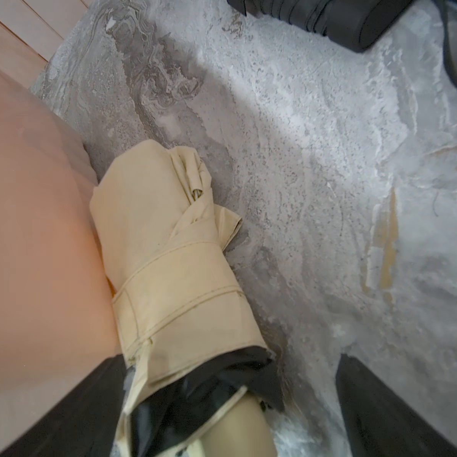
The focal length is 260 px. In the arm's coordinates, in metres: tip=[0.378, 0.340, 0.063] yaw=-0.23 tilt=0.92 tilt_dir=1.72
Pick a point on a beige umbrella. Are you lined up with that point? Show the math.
Beige umbrella: pixel (185, 319)
Spot straight below the gripper: (236, 370)
Error right in the picture ≈ -0.024 m
Error up in the picture ≈ 0.017 m
Picture right, in the arm's axes = (cos(yaw), sin(yaw)) = (cos(-0.23), sin(-0.23)) = (0.974, -0.228)
Picture up, in the arm's axes = (-sin(yaw), cos(yaw)) = (0.228, 0.974)
Move = error right × picture right + error up × picture up = -0.024 × (0.974, -0.228) + 0.017 × (0.228, 0.974) = (-0.019, 0.022) m
New position = tip + move = (0.378, 0.340) + (-0.019, 0.022) = (0.359, 0.362) m
Length of the move = √((-0.019)² + 0.022²) = 0.029 m
Lined up (within 0.02 m)? 0.029 ≥ 0.02, so no
